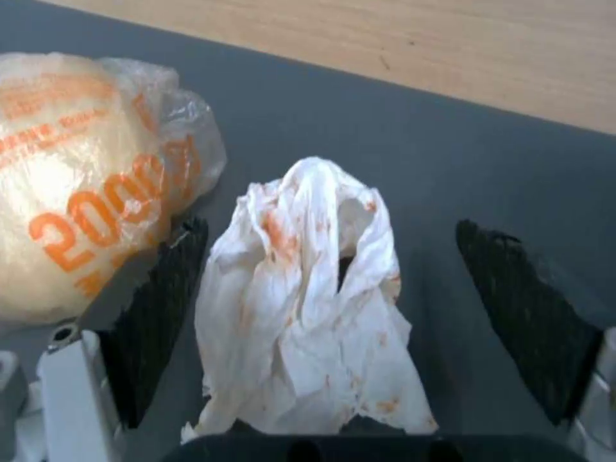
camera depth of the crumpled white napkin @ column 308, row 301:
10 centimeters
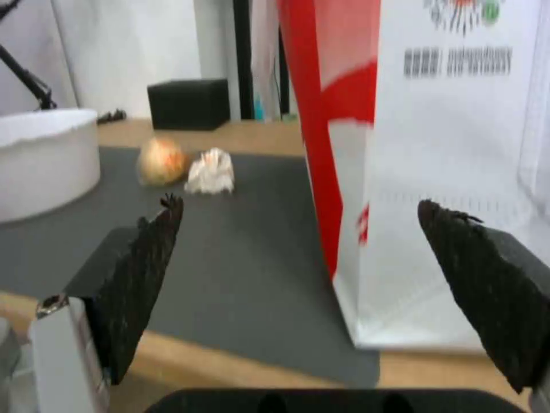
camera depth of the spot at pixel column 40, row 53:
97 centimeters
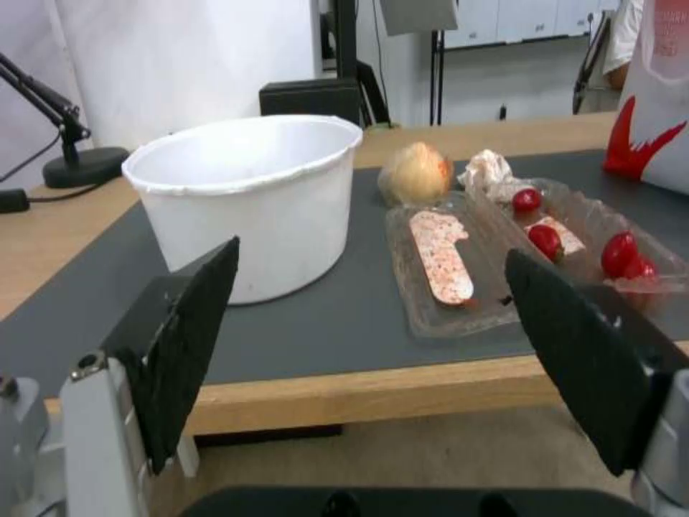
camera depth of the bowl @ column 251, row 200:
27 centimeters
